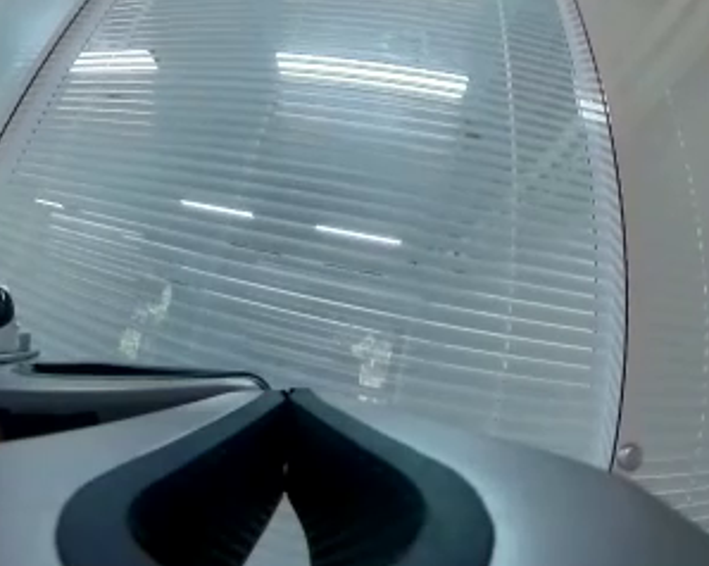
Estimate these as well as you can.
The z-distance from the camera to point 91,353 is 40.3 centimetres.
Going straight from point 484,82 to point 438,98 covers 8.1 centimetres.
In camera coordinates, point 572,215 has a depth of 45.0 centimetres.
The picture puts point 438,98 at a depth of 46.9 centimetres.
Point 484,82 appears at a camera distance of 47.6 centimetres.
Judging by eye, point 534,429 is 41.7 centimetres from the camera.
Relative to the camera, point 562,262 sits at a depth of 44.4 centimetres.
Judging by eye, point 441,96 is 47.0 centimetres from the camera.
